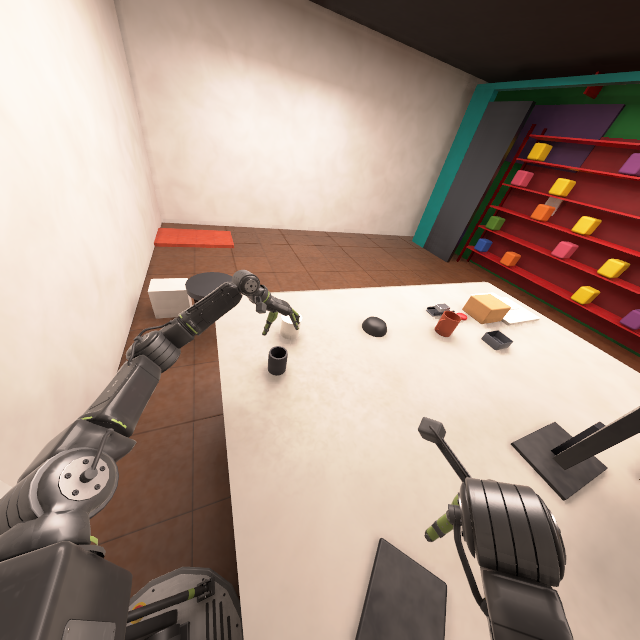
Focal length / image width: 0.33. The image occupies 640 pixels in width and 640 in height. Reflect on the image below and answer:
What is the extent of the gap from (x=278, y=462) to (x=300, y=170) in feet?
15.532

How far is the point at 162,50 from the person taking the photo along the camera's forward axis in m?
2.930

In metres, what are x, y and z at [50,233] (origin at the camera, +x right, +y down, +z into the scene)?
(-1.323, -0.425, 1.174)

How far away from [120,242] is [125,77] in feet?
7.495

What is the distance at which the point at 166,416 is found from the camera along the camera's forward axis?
156.6 cm

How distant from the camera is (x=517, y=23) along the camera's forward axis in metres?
2.624

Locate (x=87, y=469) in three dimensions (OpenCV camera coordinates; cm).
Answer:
(-31.2, 20.0, 32.1)

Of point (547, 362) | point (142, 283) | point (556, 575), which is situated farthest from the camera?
point (142, 283)

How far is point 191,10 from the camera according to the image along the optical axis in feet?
9.272

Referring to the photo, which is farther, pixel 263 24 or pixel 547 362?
pixel 263 24

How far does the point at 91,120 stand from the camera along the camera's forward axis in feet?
5.765

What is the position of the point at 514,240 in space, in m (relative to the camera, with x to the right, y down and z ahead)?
(3.407, -1.393, 4.188)

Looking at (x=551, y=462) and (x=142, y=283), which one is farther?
(x=142, y=283)

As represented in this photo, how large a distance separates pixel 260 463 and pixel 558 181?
5.375m

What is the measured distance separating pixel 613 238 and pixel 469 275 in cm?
180.2

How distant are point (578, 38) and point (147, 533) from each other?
18.794 feet

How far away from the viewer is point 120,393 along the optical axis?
1.439 feet

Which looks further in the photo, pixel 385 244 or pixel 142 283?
pixel 385 244

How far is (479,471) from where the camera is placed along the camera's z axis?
0.850 meters

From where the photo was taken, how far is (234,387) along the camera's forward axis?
0.940 m

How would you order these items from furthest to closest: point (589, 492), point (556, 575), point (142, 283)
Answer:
point (142, 283)
point (589, 492)
point (556, 575)

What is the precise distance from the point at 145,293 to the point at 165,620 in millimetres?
2526

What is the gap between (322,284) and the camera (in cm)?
332.8
